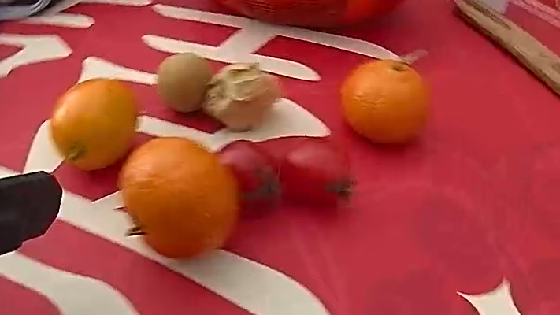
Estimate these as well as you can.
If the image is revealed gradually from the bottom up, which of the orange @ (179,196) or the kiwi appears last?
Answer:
the kiwi
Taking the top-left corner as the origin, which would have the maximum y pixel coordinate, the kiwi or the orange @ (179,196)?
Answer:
the orange
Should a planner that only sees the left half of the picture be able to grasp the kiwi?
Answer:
yes
